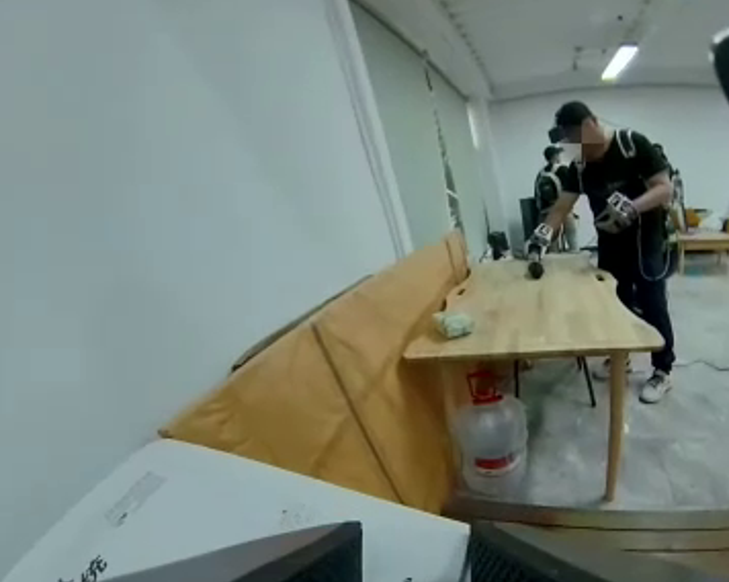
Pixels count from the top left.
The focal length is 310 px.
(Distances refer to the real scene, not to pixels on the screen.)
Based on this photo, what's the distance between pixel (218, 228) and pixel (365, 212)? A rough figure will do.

58 cm

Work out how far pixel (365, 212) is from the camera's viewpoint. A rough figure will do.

110 cm

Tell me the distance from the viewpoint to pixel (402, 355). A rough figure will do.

99 cm

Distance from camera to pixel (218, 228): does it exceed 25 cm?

Yes

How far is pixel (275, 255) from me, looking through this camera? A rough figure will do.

73 cm

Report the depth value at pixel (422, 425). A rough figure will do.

101 cm

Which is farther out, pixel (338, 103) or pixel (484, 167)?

Pixel (484, 167)

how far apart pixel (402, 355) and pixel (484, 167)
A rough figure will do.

390 cm

